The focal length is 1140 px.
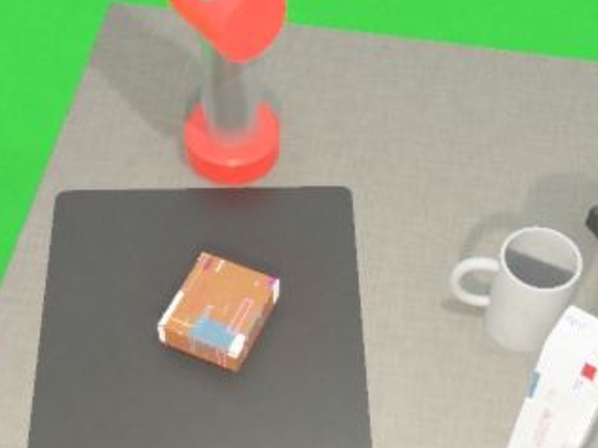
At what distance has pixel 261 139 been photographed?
3.555ft

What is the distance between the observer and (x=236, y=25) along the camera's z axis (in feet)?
3.091

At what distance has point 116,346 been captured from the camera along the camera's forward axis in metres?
0.978

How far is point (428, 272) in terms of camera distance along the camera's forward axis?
3.391 ft

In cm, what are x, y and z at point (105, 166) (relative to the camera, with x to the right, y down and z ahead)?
(-18.7, -5.6, 110.7)

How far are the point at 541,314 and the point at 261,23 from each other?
333 mm

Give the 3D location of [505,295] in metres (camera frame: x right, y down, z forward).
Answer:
(0.170, 0.059, 0.940)

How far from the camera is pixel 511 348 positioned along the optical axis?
98.3cm

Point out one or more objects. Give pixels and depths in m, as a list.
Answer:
- mug (515, 302): 0.936 m
- box (564, 401): 0.792 m

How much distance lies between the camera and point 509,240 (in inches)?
37.21

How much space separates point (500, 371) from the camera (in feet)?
3.181

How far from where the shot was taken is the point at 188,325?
960 millimetres
